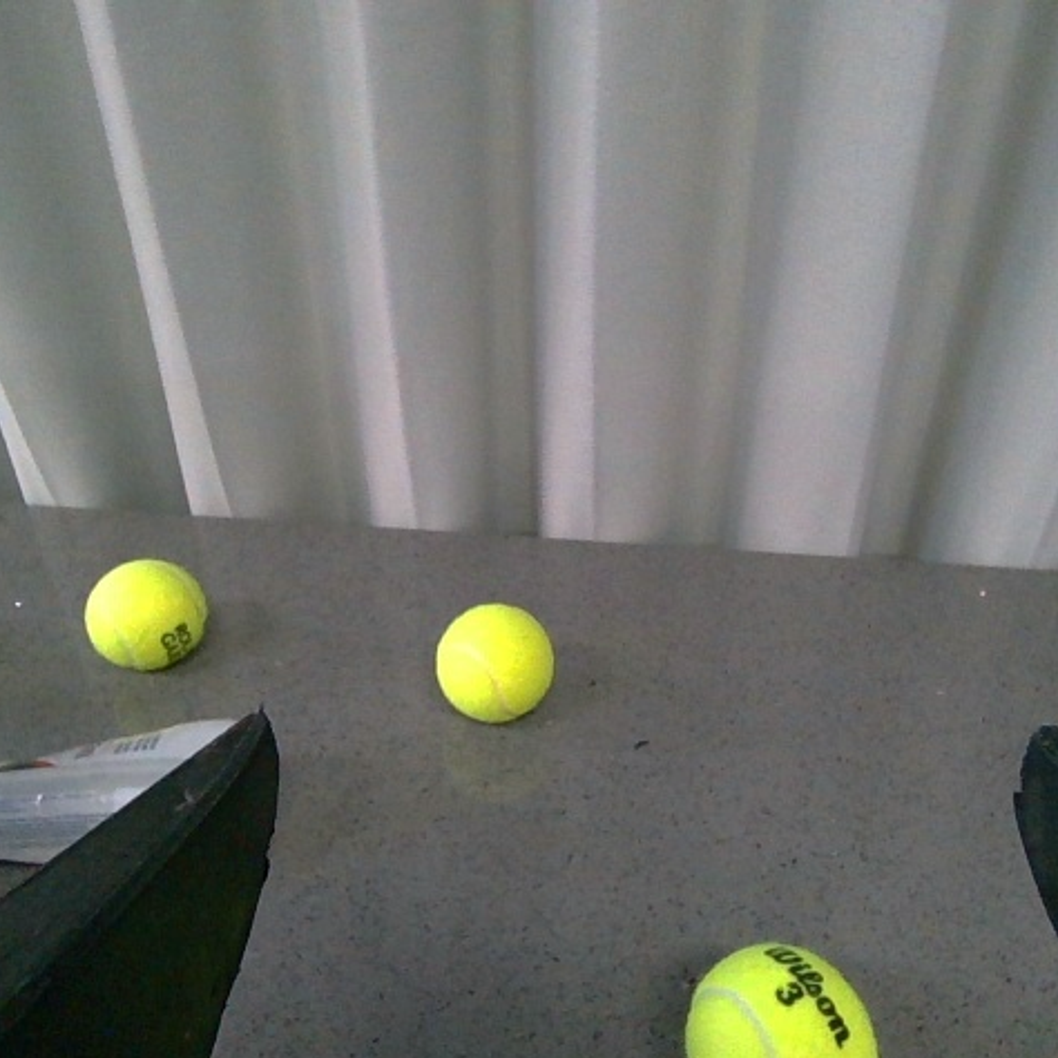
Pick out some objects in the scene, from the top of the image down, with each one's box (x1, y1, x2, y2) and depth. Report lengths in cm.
yellow tennis ball: [85, 558, 208, 672]; 53.6 cm
yellow tennis ball: [435, 603, 554, 723]; 49.7 cm

